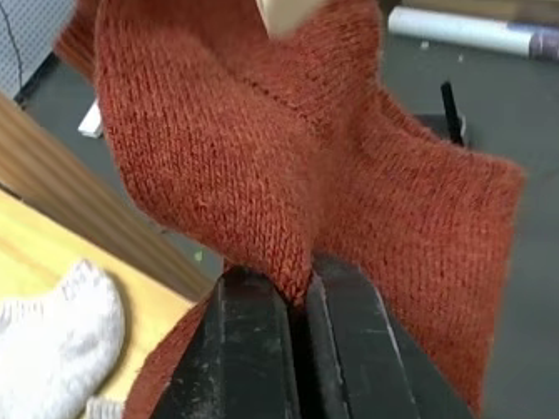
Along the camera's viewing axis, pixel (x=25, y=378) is 12.6 inches out.
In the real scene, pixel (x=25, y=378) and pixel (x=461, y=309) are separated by 10.5 inches, point to point.
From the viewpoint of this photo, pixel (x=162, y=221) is 3.8 inches away.
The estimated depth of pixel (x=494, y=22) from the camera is 43.8 inches.
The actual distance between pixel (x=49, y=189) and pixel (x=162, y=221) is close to 14.4 inches.
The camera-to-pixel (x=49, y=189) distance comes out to 17.1 inches.
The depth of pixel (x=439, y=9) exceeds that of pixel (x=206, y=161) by 42.7 inches.
